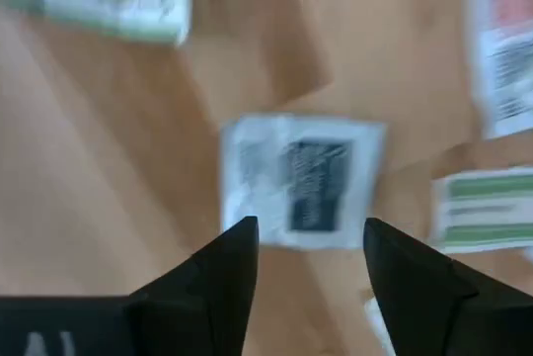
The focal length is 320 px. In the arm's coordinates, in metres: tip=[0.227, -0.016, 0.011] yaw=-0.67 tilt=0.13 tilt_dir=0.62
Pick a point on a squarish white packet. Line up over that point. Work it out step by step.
Squarish white packet: at (302, 180)
Spot straight below the gripper: (314, 221)
Gap right in the image ~ -0.005 m
Gap up in the image ~ 0.016 m
Image right, in the arm's axes = (cos(yaw), sin(yaw)) = (cos(-0.67), sin(-0.67)) = (0.784, -0.621)
Image up, in the arm's axes = (-sin(yaw), cos(yaw)) = (0.621, 0.784)
Move = gap right * image right + gap up * image up = -0.005 * (0.784, -0.621) + 0.016 * (0.621, 0.784) = (0.006, 0.016) m
Target = tip + move = (0.227, -0.016) + (0.006, 0.016) = (0.233, 0.000) m
Distance to move = sqrt(0.006**2 + 0.016**2) = 0.017 m
Lined up to begin with (within 0.02 m)? 0.017 < 0.02, so yes
